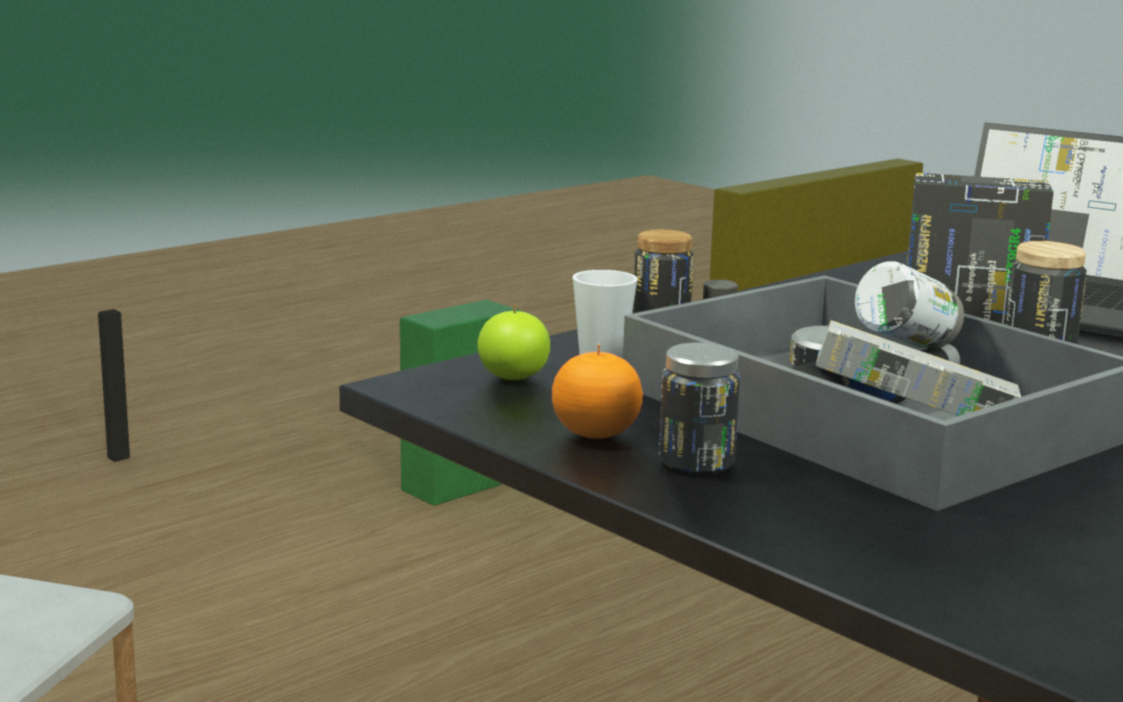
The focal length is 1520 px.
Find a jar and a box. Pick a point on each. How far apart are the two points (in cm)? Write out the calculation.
Jar: pixel (699, 408), depth: about 130.5 cm
Box: pixel (911, 372), depth: about 140.0 cm
Difference across the image: about 20.5 cm
Depth difference = 140.0 - 130.5 = 9.5 cm
Total distance = sqrt(difference across the image^2 + depth difference^2) = sqrt(20.5^2 + 9.5^2) = 22.6 cm
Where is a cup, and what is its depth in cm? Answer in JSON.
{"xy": [603, 309], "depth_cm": 159.7}
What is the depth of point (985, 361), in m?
1.557
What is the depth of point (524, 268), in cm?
592.7
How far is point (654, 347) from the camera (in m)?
1.511
